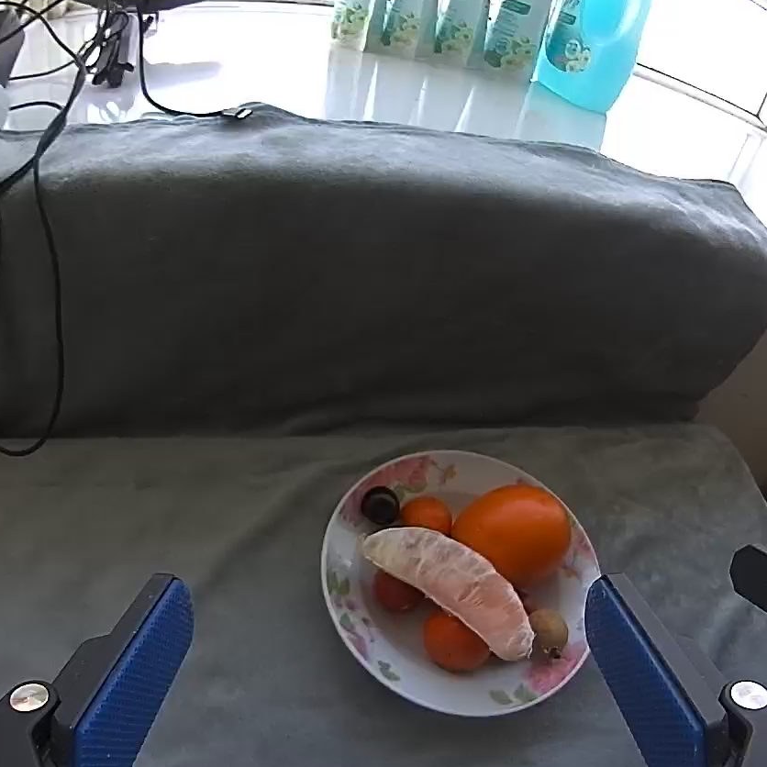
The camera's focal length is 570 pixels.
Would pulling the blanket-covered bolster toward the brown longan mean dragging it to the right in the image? Yes.
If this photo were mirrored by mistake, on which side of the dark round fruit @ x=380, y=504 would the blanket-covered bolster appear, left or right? Right.
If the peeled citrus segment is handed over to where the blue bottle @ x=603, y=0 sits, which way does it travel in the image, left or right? Right.
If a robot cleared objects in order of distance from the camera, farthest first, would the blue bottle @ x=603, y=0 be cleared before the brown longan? Yes.
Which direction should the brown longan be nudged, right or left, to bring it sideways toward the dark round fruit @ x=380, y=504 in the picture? Left.
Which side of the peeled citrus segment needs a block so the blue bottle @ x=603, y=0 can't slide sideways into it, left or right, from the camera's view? Right.
